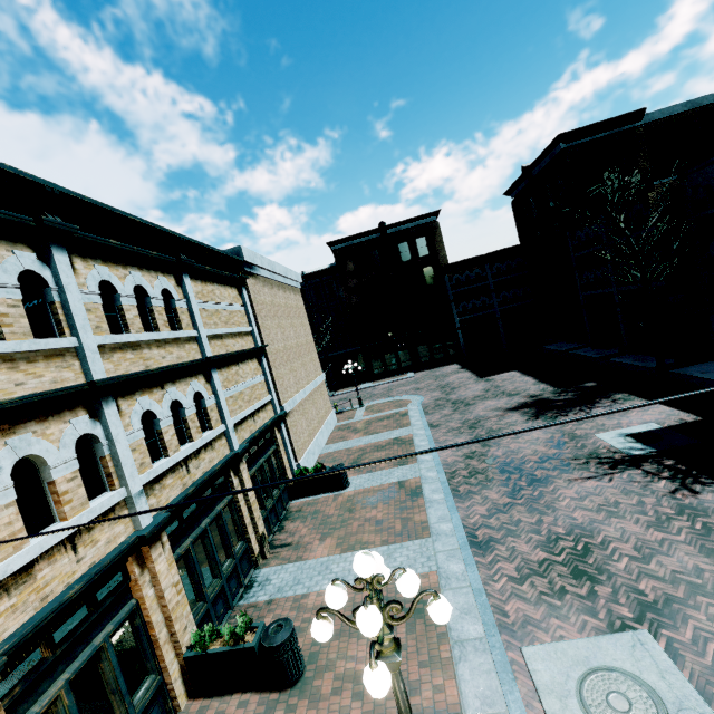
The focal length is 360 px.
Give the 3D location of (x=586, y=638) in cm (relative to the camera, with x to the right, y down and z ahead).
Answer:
(389, 478, 606)

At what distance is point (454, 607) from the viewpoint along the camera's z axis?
7219mm

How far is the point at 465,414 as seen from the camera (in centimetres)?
1953

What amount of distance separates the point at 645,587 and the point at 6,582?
10.2 m

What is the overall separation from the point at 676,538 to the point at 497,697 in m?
5.39

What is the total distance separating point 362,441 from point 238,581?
10323 millimetres

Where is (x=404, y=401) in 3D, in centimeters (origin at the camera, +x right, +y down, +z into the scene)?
(347, 323, 2614)

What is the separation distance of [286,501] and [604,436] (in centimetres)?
1204

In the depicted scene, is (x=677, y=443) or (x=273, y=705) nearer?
(x=273, y=705)

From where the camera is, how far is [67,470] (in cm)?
558

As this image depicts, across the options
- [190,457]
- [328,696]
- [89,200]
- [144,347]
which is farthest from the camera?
[190,457]

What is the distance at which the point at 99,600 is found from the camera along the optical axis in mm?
5777

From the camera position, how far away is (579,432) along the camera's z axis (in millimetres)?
13812

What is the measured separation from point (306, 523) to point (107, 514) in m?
7.17

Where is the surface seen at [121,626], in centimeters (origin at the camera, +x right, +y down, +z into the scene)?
(-398, 454, 602)

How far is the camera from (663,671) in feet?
17.4

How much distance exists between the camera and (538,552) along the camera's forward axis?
8273mm

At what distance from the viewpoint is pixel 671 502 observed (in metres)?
8.77

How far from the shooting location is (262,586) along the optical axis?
9430mm

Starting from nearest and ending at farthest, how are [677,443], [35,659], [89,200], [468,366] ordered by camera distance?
[35,659]
[89,200]
[677,443]
[468,366]

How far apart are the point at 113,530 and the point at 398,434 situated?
14.1m

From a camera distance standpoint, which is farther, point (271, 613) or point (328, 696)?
point (271, 613)
